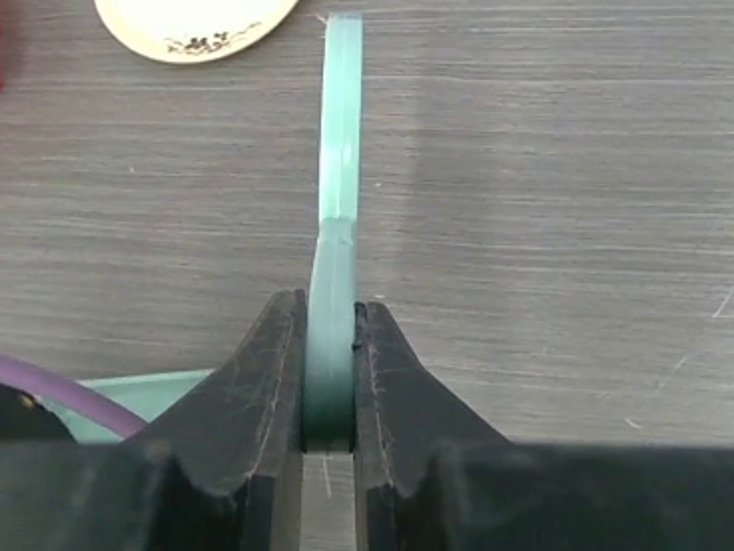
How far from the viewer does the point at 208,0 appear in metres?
0.481

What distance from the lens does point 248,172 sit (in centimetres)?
45.7

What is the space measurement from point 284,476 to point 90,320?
1.316 feet

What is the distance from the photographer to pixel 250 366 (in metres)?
0.105

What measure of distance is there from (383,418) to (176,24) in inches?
17.54

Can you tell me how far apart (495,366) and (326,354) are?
0.277 metres

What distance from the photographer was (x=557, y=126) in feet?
1.406

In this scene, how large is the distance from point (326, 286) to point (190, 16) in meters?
0.381

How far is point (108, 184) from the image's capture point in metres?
0.472

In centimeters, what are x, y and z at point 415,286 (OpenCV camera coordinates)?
(2.6, 0.5, 42.6)

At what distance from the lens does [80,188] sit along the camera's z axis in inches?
18.71

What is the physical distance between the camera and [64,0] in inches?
19.88

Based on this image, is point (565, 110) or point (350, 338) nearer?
point (350, 338)

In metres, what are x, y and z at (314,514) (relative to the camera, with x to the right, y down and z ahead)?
(-0.028, 0.123, 0.413)

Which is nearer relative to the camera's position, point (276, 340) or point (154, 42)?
point (276, 340)

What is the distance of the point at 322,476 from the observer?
416 millimetres

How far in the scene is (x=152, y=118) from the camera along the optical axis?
1.560 feet

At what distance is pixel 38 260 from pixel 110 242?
0.158 feet

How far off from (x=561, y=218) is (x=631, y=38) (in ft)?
0.364

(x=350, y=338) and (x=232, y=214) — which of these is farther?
(x=232, y=214)

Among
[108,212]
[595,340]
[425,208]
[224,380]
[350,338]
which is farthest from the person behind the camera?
[108,212]

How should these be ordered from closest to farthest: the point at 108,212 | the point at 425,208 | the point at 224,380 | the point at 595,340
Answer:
the point at 224,380, the point at 595,340, the point at 425,208, the point at 108,212

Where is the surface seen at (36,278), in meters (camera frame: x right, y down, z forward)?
(-0.201, 0.002, 0.469)
